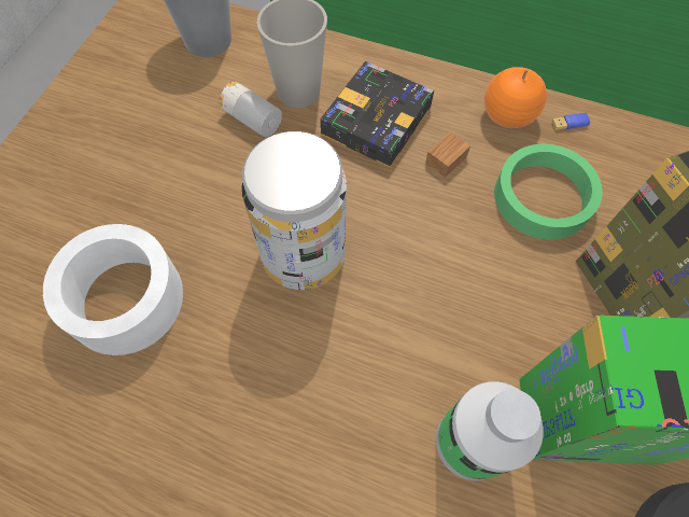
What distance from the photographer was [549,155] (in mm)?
552

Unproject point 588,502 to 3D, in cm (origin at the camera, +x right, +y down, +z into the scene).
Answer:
(18.8, 18.8, 43.1)

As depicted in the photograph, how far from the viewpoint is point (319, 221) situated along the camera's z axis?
1.318 feet

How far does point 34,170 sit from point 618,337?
1.819 feet

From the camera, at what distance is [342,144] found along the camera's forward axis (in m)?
0.58

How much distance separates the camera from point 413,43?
1.08 meters

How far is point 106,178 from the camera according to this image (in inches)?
21.99

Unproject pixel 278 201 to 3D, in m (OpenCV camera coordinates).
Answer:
(-0.047, -0.040, 0.387)

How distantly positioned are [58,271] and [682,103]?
1029mm

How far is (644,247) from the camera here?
0.43 meters

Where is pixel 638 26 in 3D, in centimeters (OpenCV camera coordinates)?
(47.0, -37.1, 89.4)

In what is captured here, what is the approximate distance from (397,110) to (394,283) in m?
0.18

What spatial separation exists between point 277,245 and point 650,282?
0.955ft

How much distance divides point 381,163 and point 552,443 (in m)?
0.31

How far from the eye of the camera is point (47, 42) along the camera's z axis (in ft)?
5.85

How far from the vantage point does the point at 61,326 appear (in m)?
0.44

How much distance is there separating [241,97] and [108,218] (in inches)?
7.17

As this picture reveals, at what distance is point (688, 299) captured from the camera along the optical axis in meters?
0.40
